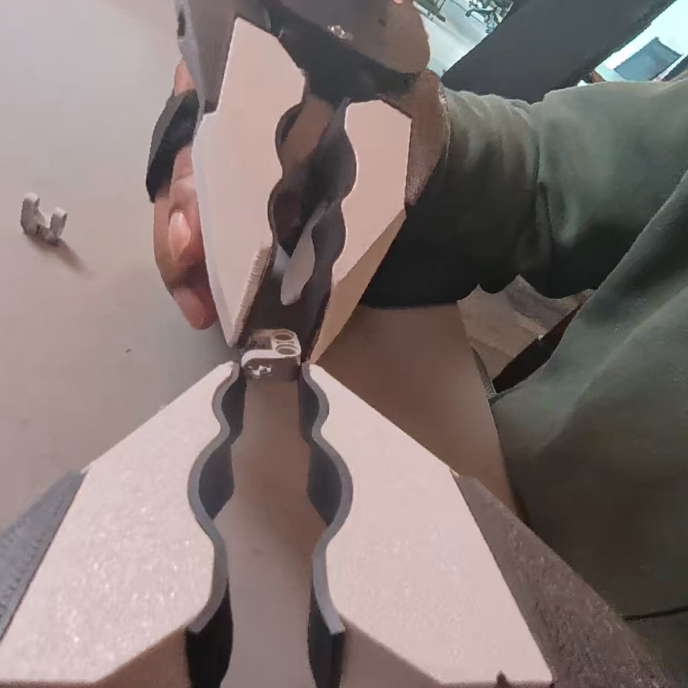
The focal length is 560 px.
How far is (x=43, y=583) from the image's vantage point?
6.7 centimetres

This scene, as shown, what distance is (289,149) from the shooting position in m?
0.22

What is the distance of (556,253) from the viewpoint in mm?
402

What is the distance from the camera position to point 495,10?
5031 millimetres

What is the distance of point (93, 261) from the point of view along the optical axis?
242 mm

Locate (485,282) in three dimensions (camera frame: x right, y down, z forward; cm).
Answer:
(9.9, -4.0, 43.4)

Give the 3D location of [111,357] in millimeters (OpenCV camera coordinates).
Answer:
(-92, 6, 211)

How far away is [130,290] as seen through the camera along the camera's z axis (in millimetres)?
243

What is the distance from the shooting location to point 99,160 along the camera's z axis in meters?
0.30

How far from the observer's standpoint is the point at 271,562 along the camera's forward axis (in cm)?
18.8

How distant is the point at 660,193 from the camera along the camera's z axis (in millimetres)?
364
